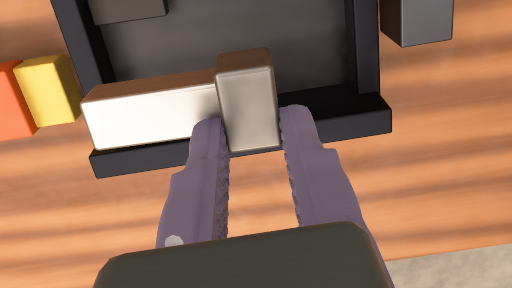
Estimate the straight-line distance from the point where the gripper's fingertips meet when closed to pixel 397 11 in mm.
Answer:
174

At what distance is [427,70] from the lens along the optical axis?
413mm

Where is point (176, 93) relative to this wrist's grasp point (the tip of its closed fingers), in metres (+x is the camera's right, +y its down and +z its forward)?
(-0.028, -0.014, -0.007)

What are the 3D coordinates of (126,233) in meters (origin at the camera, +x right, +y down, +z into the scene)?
(-0.142, 0.098, 0.485)

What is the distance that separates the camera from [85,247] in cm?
49.2

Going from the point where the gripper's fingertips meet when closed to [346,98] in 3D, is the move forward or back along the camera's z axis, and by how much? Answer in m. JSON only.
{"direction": "forward", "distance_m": 0.168}

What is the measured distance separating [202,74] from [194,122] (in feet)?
0.064

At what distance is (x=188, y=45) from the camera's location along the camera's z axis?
34.8 centimetres

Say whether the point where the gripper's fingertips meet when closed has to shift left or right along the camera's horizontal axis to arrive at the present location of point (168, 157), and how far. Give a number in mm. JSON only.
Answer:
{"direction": "left", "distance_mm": 62}

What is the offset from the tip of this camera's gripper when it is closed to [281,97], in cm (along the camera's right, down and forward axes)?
(2.2, -3.3, 19.0)

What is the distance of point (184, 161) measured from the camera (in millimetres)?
322

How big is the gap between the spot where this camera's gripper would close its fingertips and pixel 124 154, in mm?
176

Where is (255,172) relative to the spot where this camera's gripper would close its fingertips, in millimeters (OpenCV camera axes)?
(0, 34, 288)

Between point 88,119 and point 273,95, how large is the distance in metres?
0.070

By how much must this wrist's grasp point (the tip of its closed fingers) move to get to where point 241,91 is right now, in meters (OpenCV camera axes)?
(-0.004, -0.014, -0.015)

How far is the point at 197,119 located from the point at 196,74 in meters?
0.019

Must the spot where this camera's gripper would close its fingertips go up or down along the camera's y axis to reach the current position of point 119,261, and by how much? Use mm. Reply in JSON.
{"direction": "down", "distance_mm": 18}

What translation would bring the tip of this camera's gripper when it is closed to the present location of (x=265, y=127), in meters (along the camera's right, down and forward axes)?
(0.004, -0.001, -0.008)

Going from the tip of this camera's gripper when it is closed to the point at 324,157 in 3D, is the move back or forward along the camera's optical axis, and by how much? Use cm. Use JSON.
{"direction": "back", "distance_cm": 4.3}

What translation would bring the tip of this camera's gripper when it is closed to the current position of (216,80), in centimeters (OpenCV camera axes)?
(-1.3, -1.7, -1.6)
